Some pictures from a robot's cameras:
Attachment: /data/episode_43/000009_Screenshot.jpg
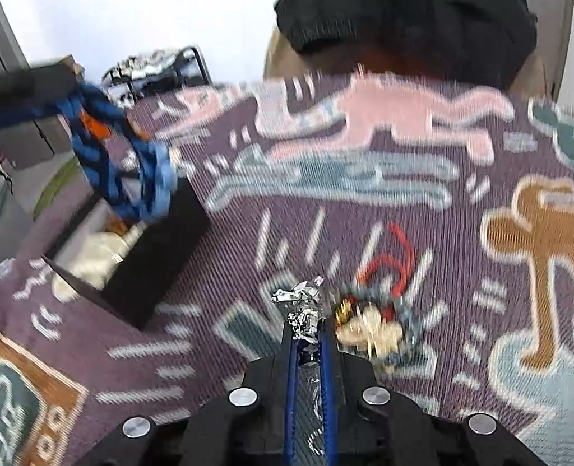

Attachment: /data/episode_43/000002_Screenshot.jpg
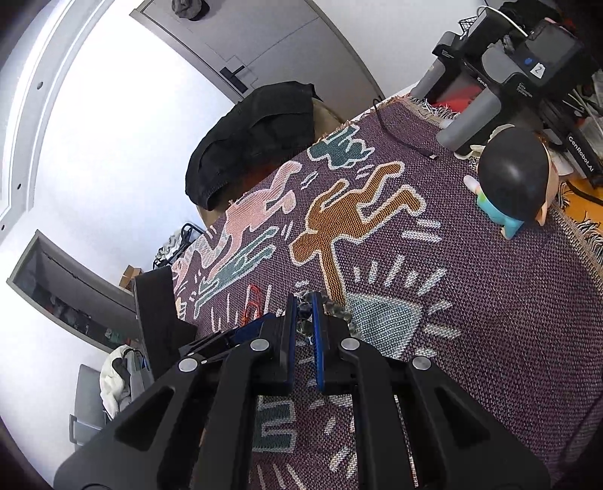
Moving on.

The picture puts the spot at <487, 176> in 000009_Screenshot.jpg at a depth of 28cm.
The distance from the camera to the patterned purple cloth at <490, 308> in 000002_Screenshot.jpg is 12cm.
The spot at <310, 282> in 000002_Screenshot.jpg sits 26cm from the camera.
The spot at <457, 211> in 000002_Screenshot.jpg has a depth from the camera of 18cm.
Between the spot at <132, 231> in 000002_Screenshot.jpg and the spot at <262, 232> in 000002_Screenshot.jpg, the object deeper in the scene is the spot at <132, 231> in 000002_Screenshot.jpg.
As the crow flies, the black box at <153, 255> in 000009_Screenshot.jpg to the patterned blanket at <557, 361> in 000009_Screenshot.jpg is 30cm.
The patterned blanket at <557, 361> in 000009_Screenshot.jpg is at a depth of 16cm.
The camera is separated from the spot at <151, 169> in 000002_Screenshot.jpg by 152cm.
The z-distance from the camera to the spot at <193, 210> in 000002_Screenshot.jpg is 187cm.
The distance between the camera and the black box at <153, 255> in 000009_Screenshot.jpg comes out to 25cm.
